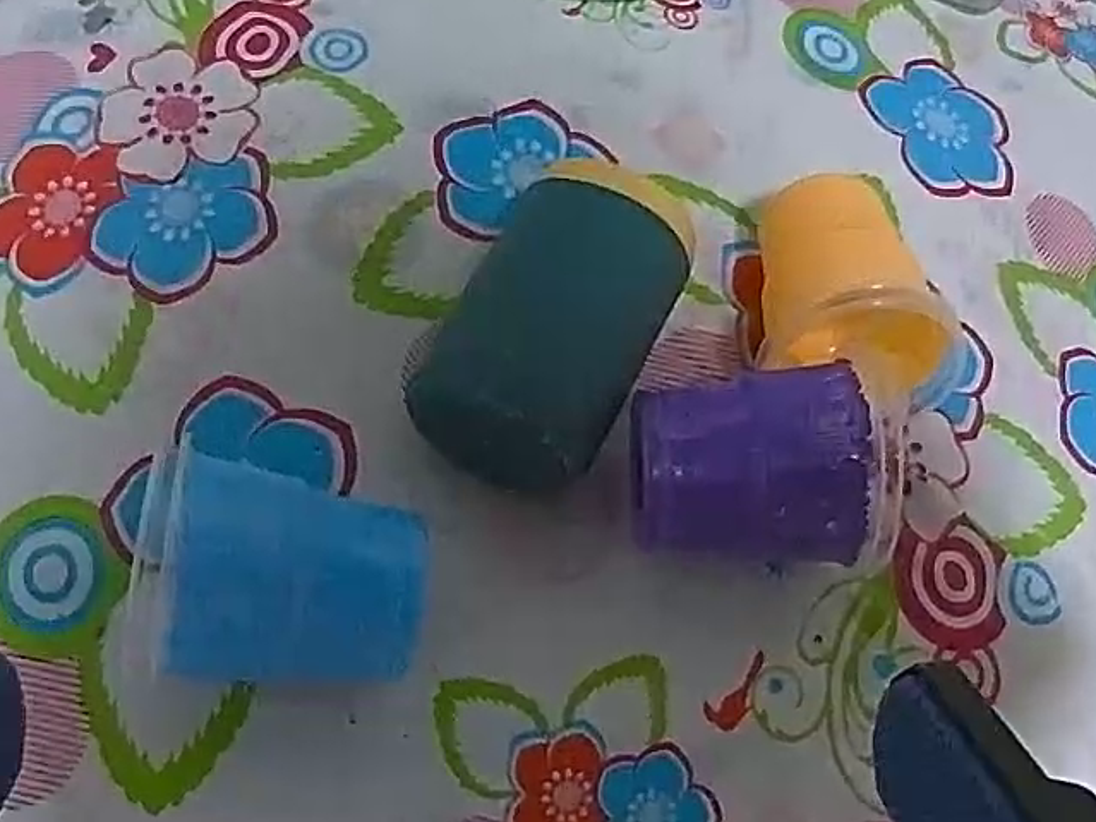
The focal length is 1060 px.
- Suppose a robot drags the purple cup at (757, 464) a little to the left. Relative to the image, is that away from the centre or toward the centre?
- Toward the centre
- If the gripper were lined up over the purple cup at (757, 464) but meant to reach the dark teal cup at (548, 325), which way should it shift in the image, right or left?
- Left
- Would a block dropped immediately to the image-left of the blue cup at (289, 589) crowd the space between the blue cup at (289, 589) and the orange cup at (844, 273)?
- No
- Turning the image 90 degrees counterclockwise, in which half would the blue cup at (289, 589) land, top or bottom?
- Bottom
